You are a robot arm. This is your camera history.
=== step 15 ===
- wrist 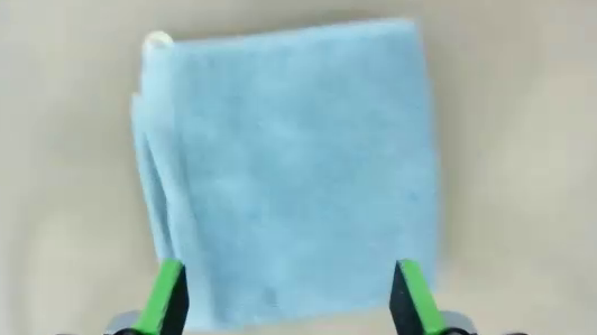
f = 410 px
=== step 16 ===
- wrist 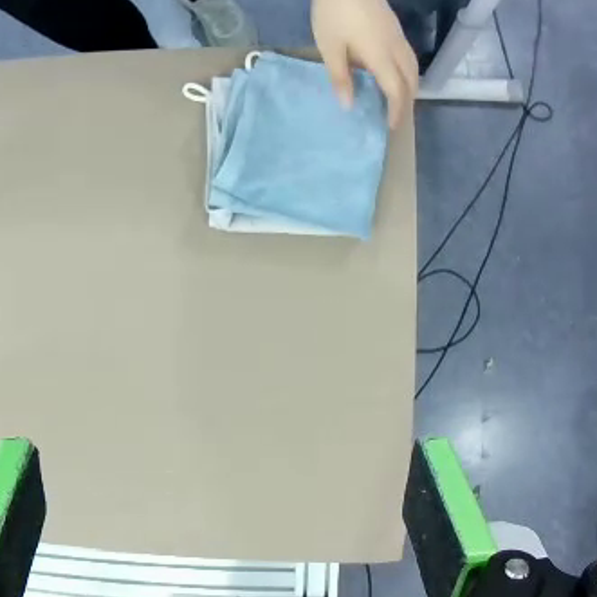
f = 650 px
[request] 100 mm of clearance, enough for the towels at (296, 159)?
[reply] No.
